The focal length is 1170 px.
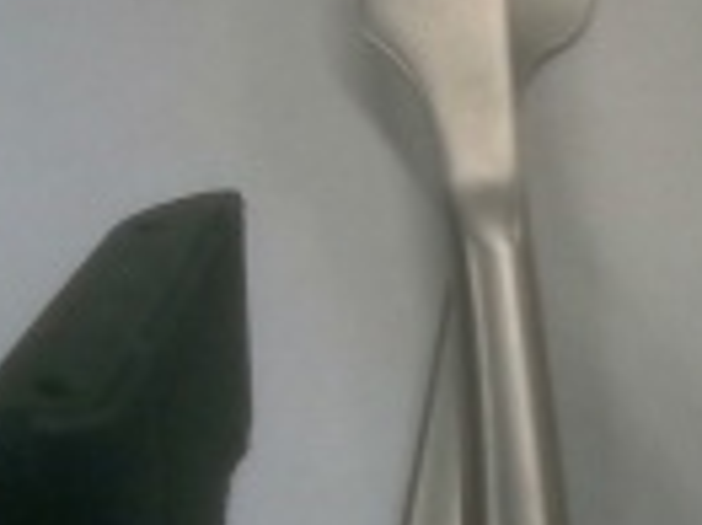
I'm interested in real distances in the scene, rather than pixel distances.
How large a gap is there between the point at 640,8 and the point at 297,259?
0.065 metres

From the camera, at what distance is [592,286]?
16.1 cm

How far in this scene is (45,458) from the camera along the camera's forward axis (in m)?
0.071

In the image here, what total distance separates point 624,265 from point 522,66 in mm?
35

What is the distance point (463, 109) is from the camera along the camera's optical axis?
0.515 feet

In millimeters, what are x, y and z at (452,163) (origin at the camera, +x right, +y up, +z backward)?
(14, 13, -155)

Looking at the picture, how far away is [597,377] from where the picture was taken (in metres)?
0.157

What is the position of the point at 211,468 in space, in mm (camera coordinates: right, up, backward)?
(-10, -16, -92)

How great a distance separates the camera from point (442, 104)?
15.8 cm

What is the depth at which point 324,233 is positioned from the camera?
0.562ft

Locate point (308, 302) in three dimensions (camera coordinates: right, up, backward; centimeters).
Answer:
(-0.6, -0.6, -16.8)

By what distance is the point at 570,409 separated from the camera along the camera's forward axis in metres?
0.156

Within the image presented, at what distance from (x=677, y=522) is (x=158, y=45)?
4.22 inches

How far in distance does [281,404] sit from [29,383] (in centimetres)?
9.0

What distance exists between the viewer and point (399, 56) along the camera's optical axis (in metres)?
0.161

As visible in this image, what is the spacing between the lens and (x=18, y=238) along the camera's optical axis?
0.590 ft
